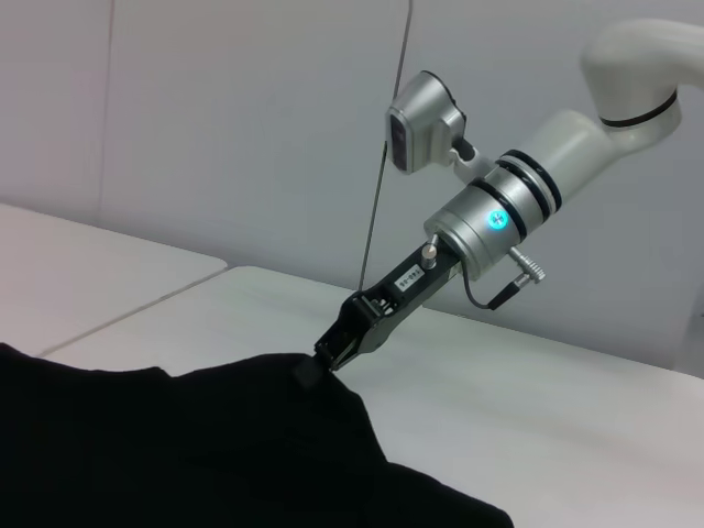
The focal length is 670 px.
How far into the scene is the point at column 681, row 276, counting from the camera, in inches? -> approximately 30.8in
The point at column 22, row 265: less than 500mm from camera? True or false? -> false
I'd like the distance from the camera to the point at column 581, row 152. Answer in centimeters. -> approximately 49.3cm
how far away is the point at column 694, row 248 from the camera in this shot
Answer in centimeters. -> approximately 77.3cm
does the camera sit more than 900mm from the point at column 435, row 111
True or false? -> false
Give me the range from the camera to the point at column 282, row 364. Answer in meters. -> approximately 0.547m
